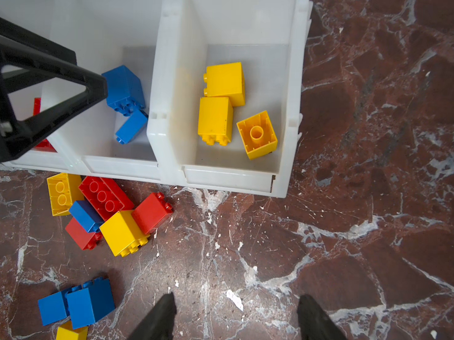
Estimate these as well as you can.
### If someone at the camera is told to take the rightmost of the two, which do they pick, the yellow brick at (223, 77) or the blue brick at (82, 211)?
the yellow brick

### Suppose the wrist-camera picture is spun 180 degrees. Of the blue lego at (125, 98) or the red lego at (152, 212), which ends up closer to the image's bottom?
the blue lego

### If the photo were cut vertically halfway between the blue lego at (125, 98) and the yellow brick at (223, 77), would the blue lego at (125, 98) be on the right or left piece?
left

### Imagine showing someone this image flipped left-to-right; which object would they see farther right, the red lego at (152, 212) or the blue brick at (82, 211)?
the blue brick

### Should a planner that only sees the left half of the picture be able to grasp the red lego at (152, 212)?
yes

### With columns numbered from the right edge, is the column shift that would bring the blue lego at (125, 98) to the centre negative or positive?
negative

